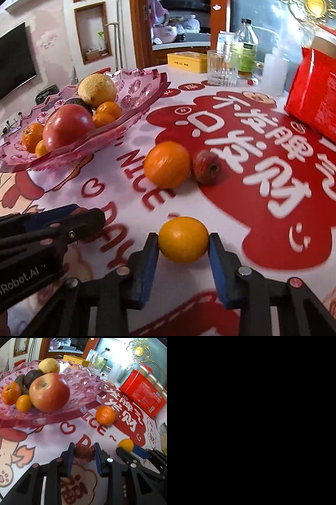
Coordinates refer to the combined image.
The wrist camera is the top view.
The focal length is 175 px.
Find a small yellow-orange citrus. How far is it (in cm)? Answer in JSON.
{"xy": [183, 240], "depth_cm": 10.8}
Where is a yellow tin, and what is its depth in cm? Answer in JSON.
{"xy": [186, 61], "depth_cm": 44.8}
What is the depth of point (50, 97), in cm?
23.7
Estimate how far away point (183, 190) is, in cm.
17.6
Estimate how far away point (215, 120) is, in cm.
26.0
